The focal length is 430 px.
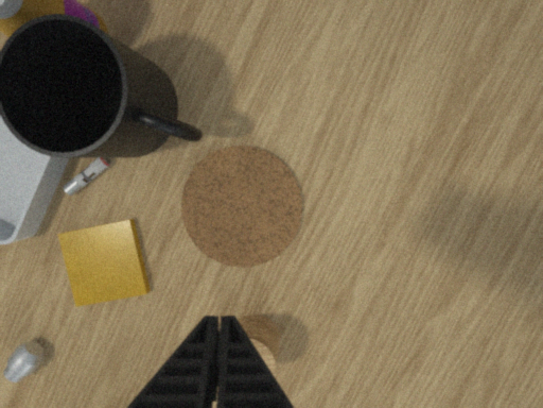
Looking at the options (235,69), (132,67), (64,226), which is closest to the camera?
(132,67)

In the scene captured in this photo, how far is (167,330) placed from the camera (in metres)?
0.372

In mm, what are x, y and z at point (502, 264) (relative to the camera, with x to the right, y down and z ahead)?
(185, 48, 342)

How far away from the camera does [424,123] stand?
0.335 m

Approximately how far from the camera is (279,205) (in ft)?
1.141

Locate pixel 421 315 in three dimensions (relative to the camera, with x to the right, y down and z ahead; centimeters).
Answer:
(12.4, 9.2, 35.1)

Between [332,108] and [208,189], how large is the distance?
4.72 inches

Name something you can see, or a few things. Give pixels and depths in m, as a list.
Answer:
- battery [86, 175]: 0.352 m
- coaster [242, 206]: 0.350 m
- tile [104, 262]: 0.360 m
- mug [84, 92]: 0.351 m
- plug [23, 361]: 0.360 m

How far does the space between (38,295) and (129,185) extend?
0.132m

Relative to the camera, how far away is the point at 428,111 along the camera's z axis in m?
0.334

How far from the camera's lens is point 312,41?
336mm

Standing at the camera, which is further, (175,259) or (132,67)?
(175,259)

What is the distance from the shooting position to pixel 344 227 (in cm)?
34.9

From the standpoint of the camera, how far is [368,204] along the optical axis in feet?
1.134

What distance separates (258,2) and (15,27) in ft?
0.565

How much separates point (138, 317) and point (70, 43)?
8.87 inches

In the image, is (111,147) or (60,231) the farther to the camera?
(60,231)

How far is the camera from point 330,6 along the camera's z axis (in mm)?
332
